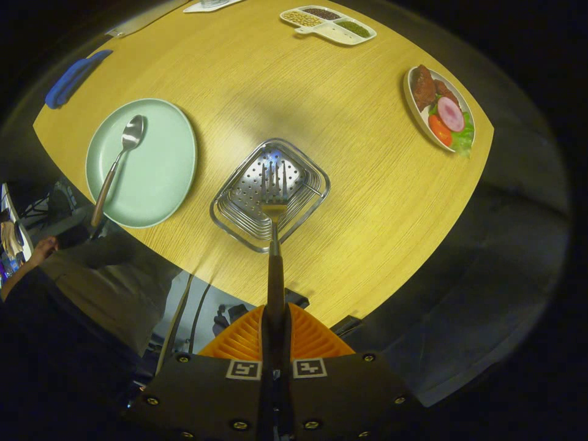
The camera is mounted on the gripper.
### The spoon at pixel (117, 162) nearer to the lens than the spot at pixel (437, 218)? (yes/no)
Yes

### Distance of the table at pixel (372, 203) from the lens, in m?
Around 0.289 meters.

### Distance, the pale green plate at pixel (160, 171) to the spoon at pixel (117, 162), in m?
Approximately 0.088 meters.

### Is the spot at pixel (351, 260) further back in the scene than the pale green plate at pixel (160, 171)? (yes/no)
Yes

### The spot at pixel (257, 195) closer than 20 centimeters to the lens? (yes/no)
No

